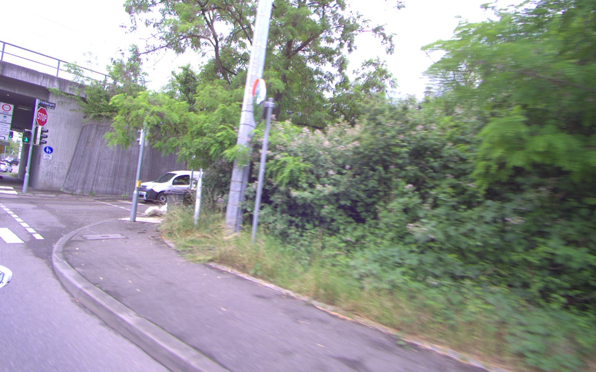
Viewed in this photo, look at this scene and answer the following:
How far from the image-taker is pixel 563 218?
4408 mm

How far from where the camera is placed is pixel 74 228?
770cm

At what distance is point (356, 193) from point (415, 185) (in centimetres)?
125

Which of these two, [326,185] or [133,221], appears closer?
[326,185]

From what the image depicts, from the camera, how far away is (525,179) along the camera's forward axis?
15.6ft

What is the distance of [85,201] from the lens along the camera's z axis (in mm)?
14329

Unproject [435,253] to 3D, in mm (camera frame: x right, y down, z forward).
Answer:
(2043, 854, 4615)

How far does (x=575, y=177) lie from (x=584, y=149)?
0.36 metres

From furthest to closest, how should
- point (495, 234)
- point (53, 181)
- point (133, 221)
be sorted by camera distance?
point (53, 181), point (133, 221), point (495, 234)

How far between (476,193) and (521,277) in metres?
1.33

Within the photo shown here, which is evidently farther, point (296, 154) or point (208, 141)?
point (208, 141)

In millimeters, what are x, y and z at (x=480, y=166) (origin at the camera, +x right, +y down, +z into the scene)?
(2697, -393, 4571)

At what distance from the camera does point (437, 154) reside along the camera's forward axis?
555 cm

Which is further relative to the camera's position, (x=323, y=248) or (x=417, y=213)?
(x=323, y=248)

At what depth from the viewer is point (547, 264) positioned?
411 cm

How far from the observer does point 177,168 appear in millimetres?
19241

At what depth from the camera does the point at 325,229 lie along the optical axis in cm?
607

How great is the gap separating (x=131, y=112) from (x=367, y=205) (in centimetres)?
563

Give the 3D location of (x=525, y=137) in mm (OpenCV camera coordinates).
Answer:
(2503, -611, 3396)

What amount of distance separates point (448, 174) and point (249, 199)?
13.5 feet

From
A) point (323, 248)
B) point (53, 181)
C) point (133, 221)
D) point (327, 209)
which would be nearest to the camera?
point (327, 209)

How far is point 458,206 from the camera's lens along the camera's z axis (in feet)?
17.3

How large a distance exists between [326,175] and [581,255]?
4.03m
